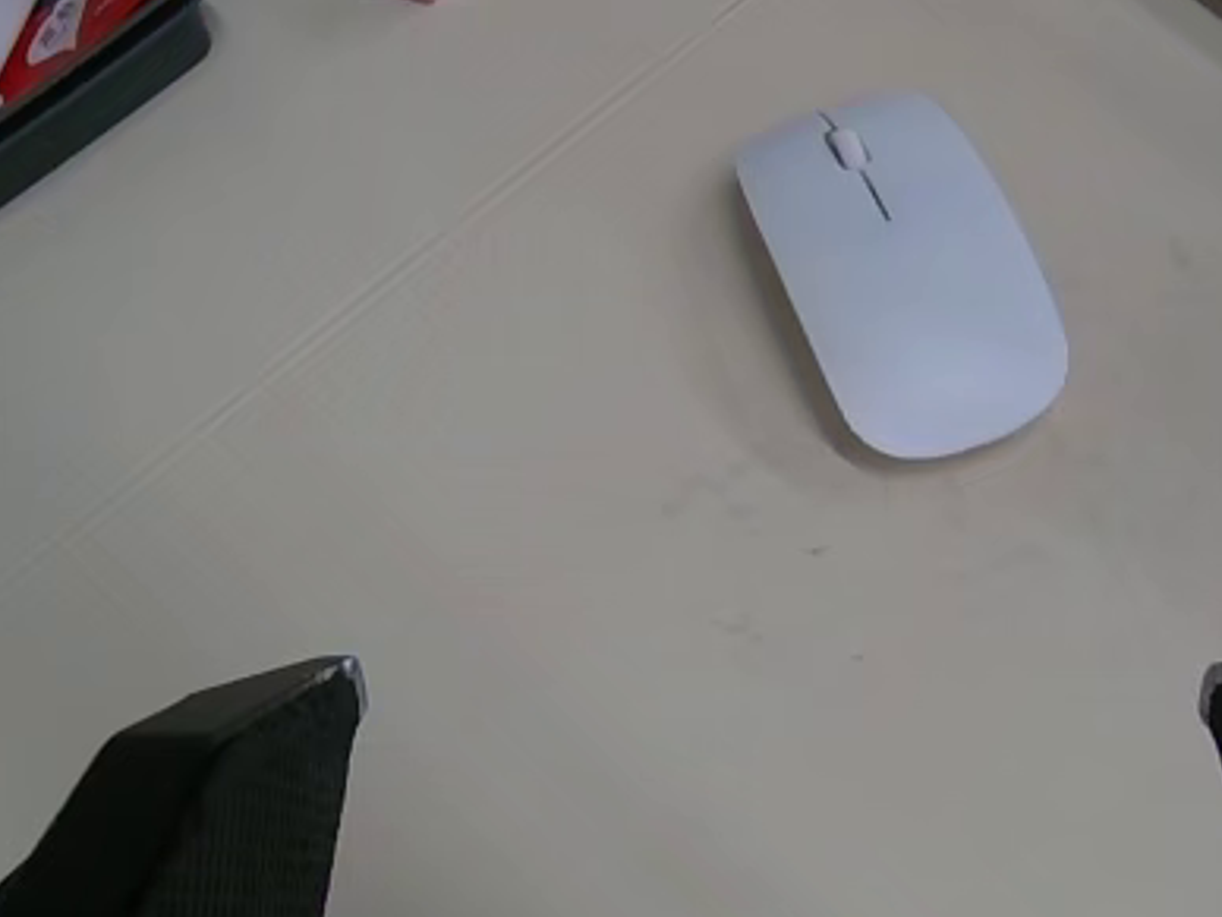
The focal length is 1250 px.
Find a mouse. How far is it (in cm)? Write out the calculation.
Pixel: (905, 272)
Edge pixels: (798, 324), (1022, 223)
Span in the image = sqrt((1022 - 798)^2 + (324 - 223)^2) = 246 px
True span: about 5.6 cm
Depth = focal length * true span / span in the image = 1250 * 5.6 / 246 = 28.5 cm
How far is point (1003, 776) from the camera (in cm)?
24.2
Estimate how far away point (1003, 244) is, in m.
0.286
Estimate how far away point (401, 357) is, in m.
0.325
